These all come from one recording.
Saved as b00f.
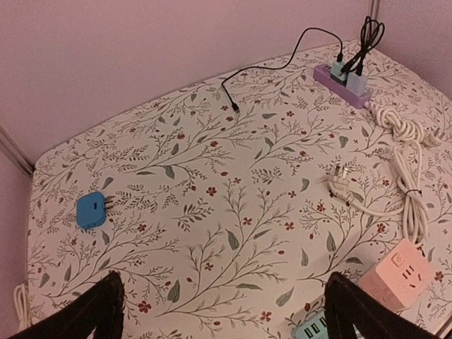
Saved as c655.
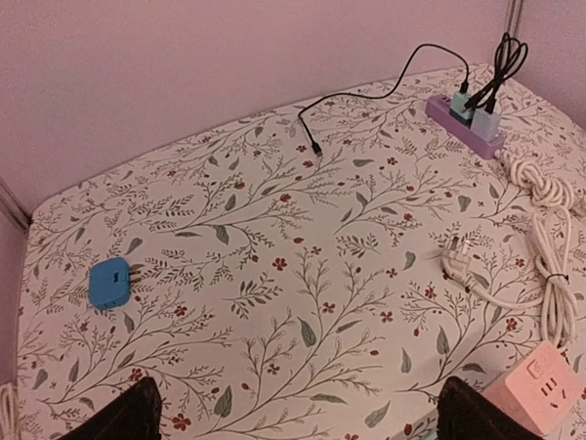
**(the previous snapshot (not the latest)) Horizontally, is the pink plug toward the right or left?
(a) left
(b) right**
(b) right

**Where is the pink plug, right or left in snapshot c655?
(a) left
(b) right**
(b) right

